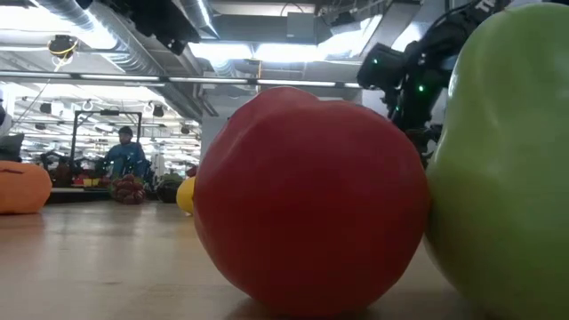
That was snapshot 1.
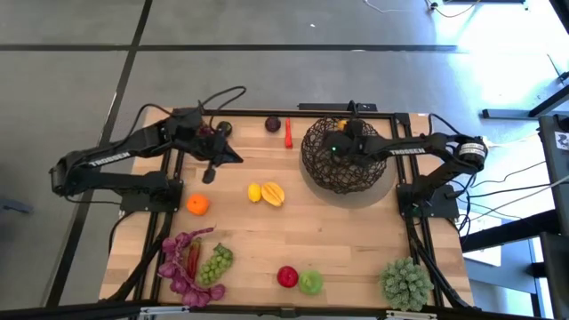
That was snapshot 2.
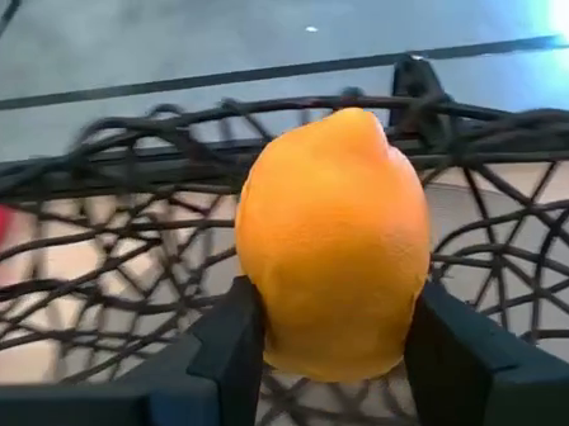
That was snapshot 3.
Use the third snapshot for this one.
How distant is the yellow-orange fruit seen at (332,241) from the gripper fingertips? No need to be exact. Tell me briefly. The yellow-orange fruit seen at (332,241) lies roughly 31 millimetres from the fingertips.
